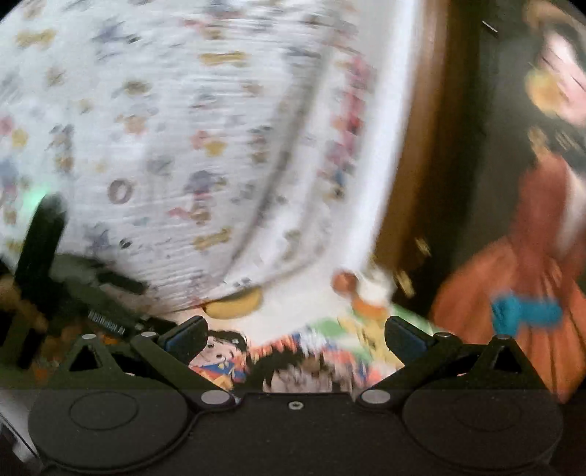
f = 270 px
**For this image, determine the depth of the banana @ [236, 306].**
51.3 cm

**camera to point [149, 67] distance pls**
26.5 cm

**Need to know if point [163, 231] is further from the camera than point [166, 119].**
yep

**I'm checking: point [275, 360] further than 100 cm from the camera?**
nope

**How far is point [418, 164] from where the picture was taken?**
58.5 cm

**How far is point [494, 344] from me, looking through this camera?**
6.8 cm

